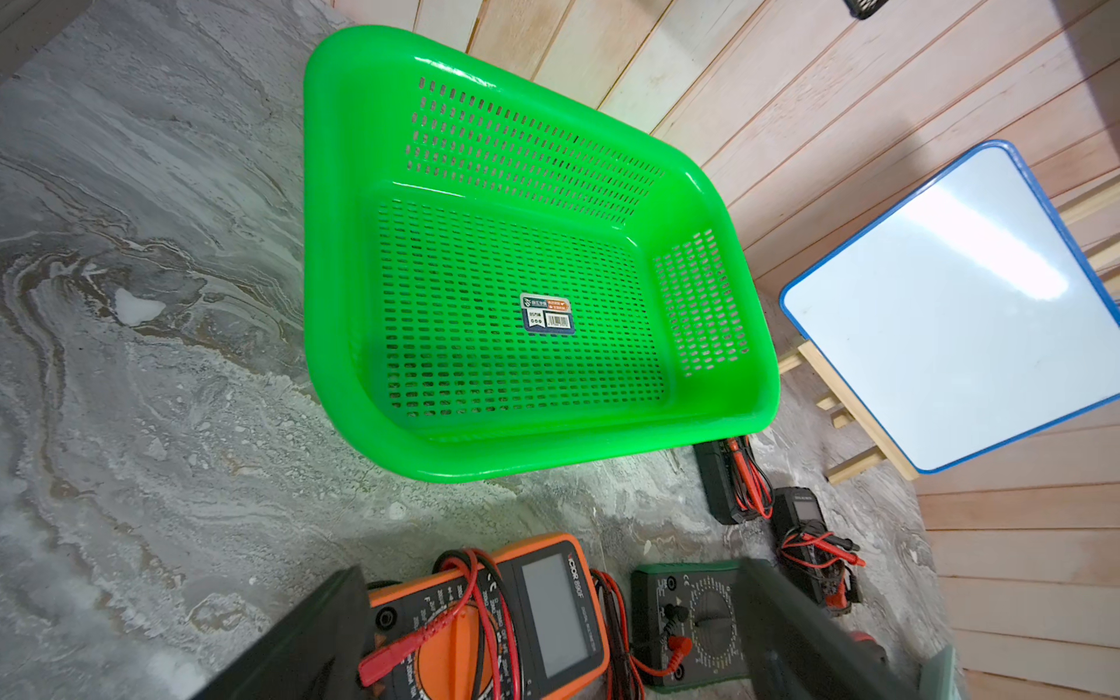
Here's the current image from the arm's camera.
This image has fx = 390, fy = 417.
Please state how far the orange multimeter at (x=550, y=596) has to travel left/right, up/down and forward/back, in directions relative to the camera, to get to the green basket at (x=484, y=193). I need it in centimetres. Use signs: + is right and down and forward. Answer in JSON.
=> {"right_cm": -5.9, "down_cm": -27.5, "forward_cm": 11.1}
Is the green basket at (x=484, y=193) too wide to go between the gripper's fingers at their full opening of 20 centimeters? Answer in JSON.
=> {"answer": true}
